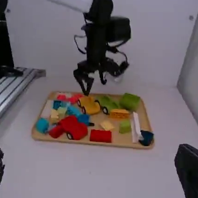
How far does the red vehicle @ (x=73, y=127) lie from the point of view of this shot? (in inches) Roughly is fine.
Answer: 22 in
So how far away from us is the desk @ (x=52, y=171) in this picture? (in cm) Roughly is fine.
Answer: 46 cm
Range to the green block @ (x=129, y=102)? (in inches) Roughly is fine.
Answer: 26 in
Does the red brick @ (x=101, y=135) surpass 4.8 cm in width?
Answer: no
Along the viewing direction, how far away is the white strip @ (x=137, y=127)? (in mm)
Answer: 550 mm
